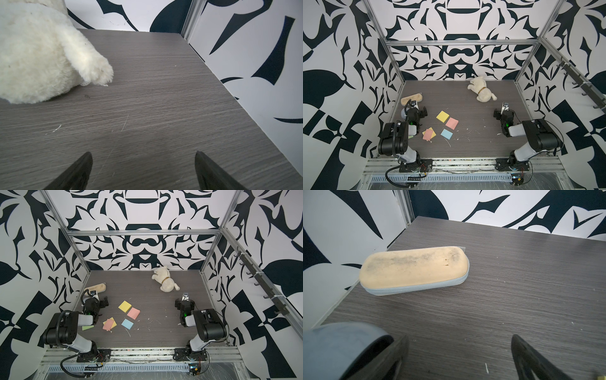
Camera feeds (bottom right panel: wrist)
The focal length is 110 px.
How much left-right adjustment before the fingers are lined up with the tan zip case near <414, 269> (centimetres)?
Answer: left by 6.8
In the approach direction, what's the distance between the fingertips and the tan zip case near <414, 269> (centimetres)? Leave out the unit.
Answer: 9.8
